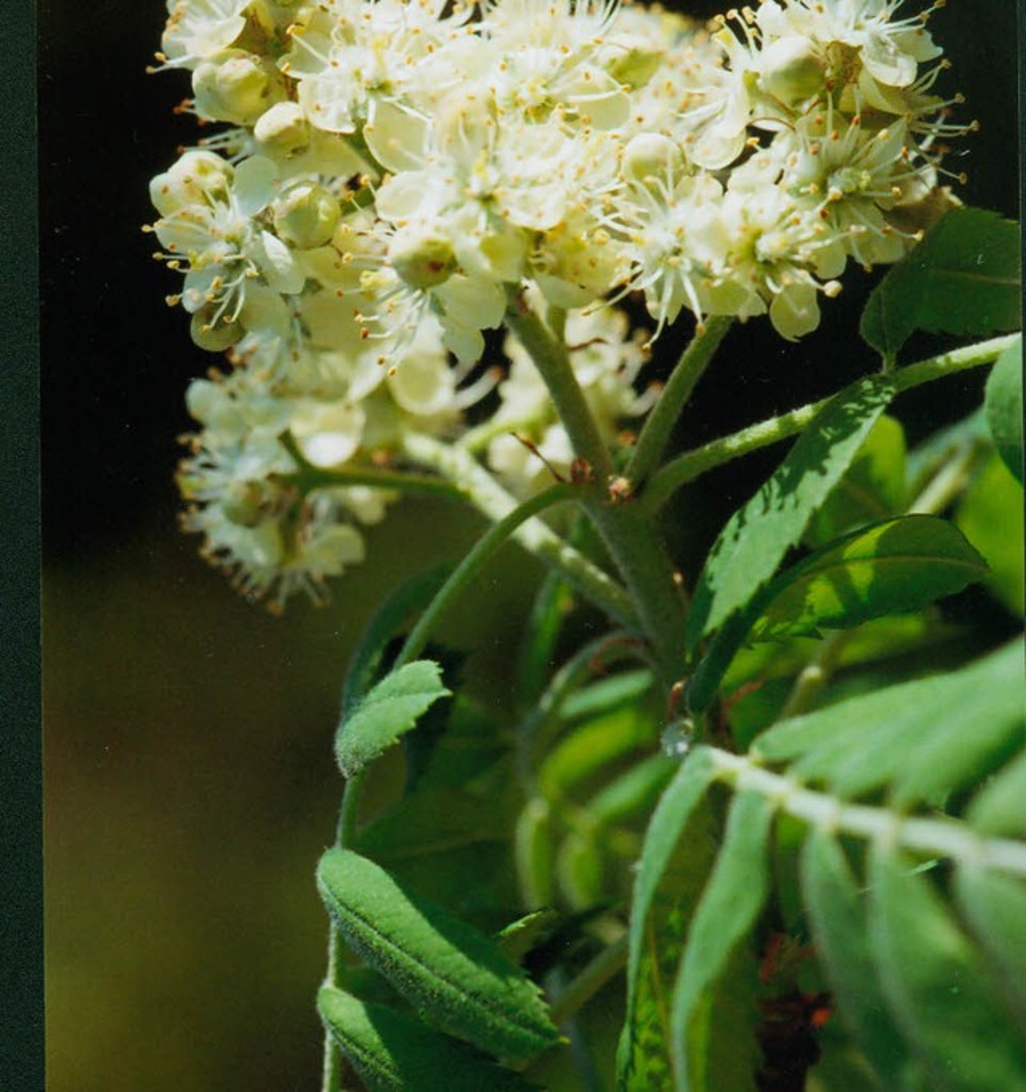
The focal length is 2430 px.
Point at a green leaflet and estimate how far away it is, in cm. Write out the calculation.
Location: (662, 919)
Edge pixels: (634, 1089), (698, 749)
Span in the image = sqrt((698 - 634)^2 + (1089 - 749)^2) = 346 px
Physical span: about 3.5 cm
Depth = focal length * physical span / span in the image = 2430 * 3.5 / 346 = 24.6 cm
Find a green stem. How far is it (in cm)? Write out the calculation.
Location: (600, 501)
Edge pixels: (520, 295), (680, 674)
Span in the image = sqrt((680 - 520)^2 + (674 - 295)^2) = 411 px
Physical span: about 4.7 cm
Depth = focal length * physical span / span in the image = 2430 * 4.7 / 411 = 27.8 cm
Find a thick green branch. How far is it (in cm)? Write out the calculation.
Location: (803, 417)
Edge pixels: (643, 497), (1015, 334)
Span in the image = sqrt((1015 - 643)^2 + (497 - 334)^2) = 406 px
Physical span: about 4.5 cm
Depth = focal length * physical span / span in the image = 2430 * 4.5 / 406 = 26.9 cm
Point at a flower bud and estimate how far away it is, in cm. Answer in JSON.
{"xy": [189, 182], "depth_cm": 28.2}
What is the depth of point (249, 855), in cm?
32.7
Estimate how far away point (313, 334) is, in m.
0.30
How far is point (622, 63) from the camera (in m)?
0.28
